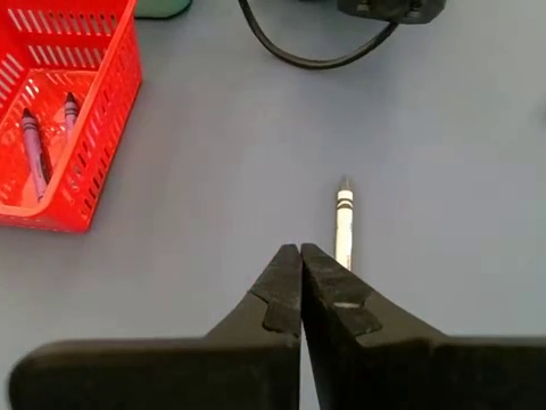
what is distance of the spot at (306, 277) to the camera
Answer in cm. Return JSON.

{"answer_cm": 8.5}

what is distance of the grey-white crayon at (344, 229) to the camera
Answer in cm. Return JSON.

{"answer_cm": 20.3}

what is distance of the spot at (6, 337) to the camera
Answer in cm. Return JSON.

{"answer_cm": 18.7}

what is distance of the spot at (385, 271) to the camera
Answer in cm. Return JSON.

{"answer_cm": 19.9}

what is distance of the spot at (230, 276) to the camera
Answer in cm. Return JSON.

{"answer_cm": 20.0}

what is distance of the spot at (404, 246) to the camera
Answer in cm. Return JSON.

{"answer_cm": 20.5}

